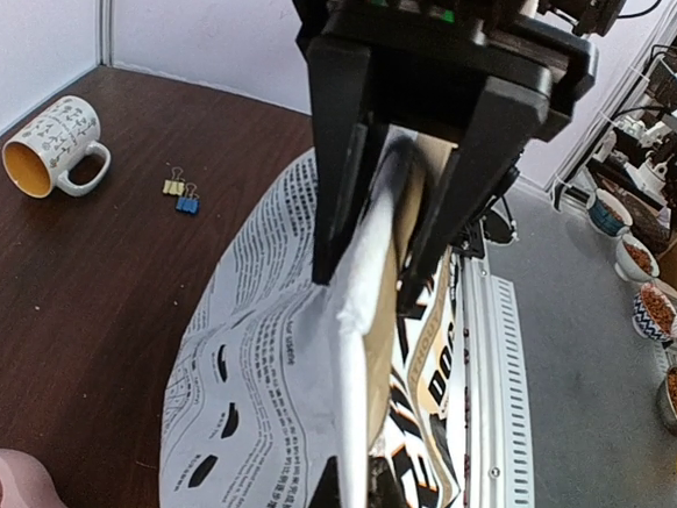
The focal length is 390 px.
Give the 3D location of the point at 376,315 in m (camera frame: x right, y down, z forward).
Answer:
(0.009, 0.015, 0.096)

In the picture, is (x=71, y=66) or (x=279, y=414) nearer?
(x=279, y=414)

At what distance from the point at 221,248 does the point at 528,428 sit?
1.319 feet

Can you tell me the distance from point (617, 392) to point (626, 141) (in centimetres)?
98.5

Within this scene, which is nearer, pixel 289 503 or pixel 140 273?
pixel 289 503

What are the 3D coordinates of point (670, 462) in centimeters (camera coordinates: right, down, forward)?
(49.0, 30.2, 37.4)

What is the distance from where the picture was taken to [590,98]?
59.9 cm

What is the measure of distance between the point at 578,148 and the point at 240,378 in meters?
0.785

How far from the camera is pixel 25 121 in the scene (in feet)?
1.608

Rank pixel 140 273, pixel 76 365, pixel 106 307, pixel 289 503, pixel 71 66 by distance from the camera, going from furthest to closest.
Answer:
pixel 71 66 > pixel 140 273 > pixel 106 307 > pixel 76 365 > pixel 289 503

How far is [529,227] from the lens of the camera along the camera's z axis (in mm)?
642

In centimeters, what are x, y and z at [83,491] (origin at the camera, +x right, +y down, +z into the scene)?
(-20.7, 18.5, 22.8)

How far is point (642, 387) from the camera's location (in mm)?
457

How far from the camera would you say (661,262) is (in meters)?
2.304

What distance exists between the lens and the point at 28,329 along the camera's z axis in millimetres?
297

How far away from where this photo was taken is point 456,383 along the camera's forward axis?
39.3 cm

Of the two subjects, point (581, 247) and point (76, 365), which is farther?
point (581, 247)

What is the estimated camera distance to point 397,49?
4.07 inches

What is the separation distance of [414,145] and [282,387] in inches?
4.14

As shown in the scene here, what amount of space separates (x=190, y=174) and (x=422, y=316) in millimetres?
406

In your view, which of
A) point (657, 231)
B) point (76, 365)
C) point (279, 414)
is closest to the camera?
point (279, 414)

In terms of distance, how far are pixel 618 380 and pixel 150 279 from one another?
63.1 centimetres

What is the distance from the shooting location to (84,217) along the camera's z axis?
0.403 m
